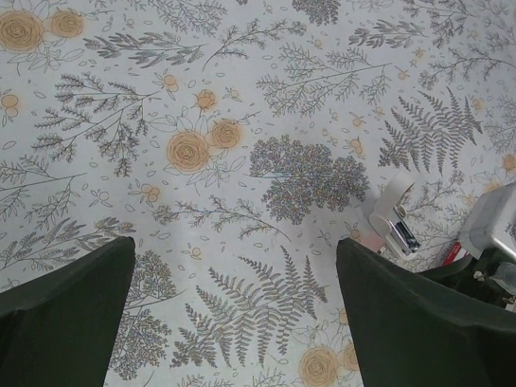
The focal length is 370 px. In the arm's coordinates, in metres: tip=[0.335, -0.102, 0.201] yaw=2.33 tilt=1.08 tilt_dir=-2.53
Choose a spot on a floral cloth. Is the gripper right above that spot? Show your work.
Floral cloth: pixel (214, 114)
Where the gripper would land: (181, 256)
Offset right in the picture ~ 0.027 m
Offset up in the picture ~ 0.137 m
Picture right, in the arm's axes = (cos(yaw), sin(yaw)) = (cos(2.33), sin(2.33)) = (-0.688, 0.725)
Picture up, in the arm's axes = (-sin(yaw), cos(yaw)) = (-0.725, -0.688)
Move = offset right * picture right + offset up * picture up = 0.027 * (-0.688, 0.725) + 0.137 * (-0.725, -0.688) = (-0.118, -0.075) m
Target = tip + move = (0.335, -0.102) + (-0.118, -0.075) = (0.217, -0.177) m
Distance to move = sqrt((-0.118)**2 + (-0.075)**2) = 0.140 m
Lined up (within 0.02 m)? 0.140 >= 0.02, so no
